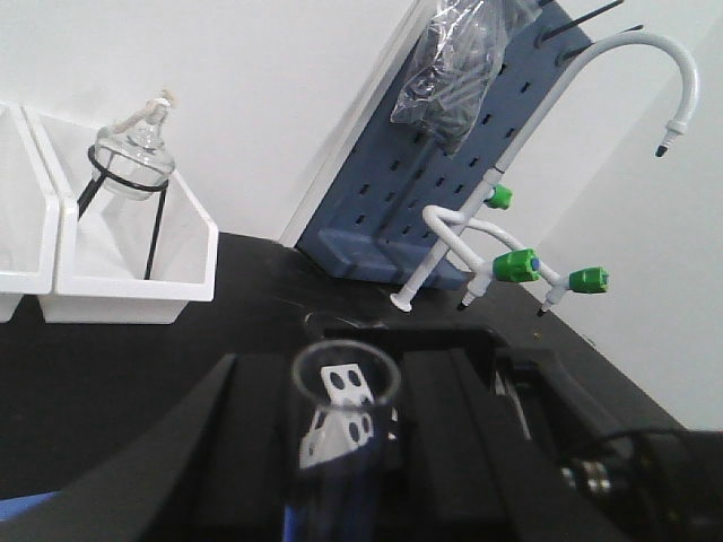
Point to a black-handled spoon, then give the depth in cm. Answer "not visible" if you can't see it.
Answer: not visible
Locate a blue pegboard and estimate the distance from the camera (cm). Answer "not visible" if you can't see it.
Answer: (452, 169), 104.3 cm
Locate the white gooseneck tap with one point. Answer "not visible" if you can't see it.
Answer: (634, 38)
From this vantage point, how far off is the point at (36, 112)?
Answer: approx. 59.6 cm
